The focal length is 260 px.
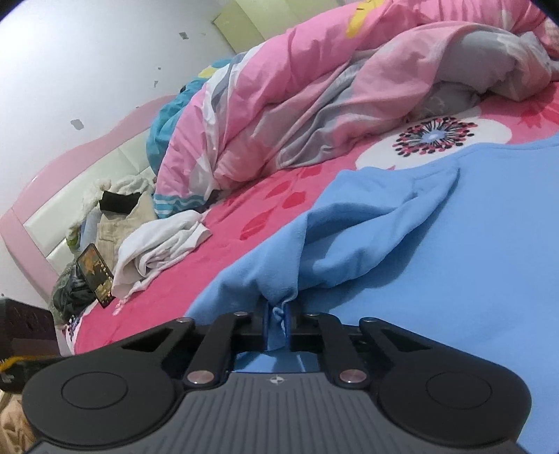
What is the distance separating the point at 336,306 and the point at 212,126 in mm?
464

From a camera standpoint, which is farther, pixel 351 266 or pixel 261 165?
pixel 261 165

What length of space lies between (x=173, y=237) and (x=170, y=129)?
456mm

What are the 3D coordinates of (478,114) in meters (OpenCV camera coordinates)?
(0.303, -0.189, 0.273)

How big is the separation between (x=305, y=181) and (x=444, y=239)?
0.998 feet

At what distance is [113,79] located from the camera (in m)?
1.122

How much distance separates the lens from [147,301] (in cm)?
36.1

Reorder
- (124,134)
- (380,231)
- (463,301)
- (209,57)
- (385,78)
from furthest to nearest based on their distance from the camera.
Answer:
(209,57) > (124,134) > (385,78) > (380,231) > (463,301)

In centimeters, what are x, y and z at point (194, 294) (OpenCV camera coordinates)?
(-10.1, 6.7, 30.2)

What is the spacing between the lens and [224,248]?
0.376m

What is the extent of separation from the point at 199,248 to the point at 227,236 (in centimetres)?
6.7

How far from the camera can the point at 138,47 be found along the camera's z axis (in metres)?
1.236

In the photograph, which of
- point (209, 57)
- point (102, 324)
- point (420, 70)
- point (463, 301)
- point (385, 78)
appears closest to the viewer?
point (463, 301)

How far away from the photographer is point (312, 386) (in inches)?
2.19

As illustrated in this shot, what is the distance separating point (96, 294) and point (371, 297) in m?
0.618

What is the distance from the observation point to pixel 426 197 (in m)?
0.161

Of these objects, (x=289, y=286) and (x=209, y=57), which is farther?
(x=209, y=57)

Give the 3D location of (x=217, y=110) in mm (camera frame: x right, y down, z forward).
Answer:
(-120, -259, 467)

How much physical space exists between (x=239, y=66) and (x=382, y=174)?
1.313 feet

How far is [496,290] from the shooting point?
0.101 m

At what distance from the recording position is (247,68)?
1.398ft

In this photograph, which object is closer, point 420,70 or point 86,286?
point 420,70

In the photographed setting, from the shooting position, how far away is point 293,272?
124 millimetres
